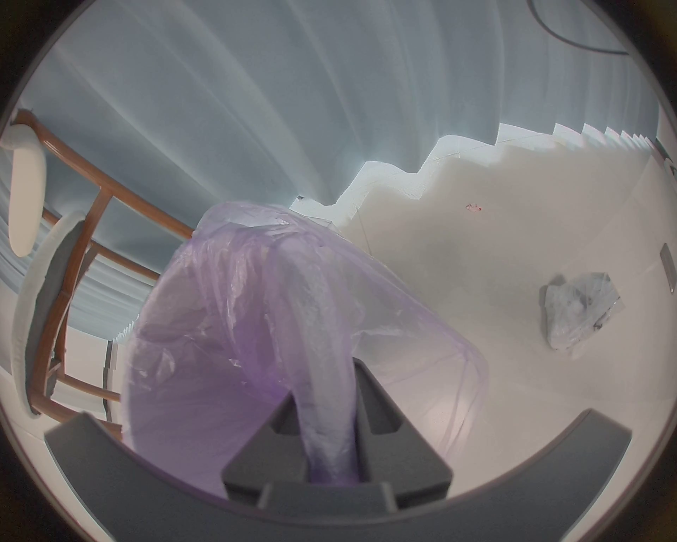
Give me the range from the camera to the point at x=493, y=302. About 21.8 centimetres.
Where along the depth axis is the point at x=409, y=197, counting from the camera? About 35.4 centimetres.
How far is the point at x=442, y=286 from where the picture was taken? About 26.4 centimetres.
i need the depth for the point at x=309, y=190 About 37.7 centimetres.
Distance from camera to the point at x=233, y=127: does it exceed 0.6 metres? Nope.
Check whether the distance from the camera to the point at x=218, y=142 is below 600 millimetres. Yep.
